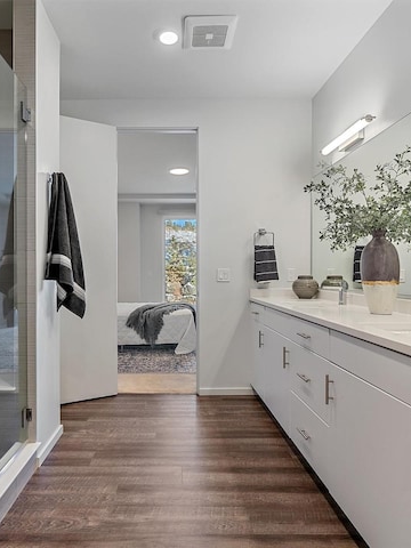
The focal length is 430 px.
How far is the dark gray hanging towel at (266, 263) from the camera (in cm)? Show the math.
Endpoints: (266, 245), (266, 281)
Actual size ≈ 30.8 cm
Apparent size = 281 − 245 = 36 px
Depth = focal length × actual size / apparent size = 430 × 30.8 / 36 = 367.9 cm
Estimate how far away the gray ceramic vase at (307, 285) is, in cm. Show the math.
Endpoints: (291, 287), (319, 287)
Actual size ≈ 22.4 cm
Apparent size = 319 − 291 = 28 px
Depth = focal length × actual size / apparent size = 430 × 22.4 / 28 = 344.0 cm
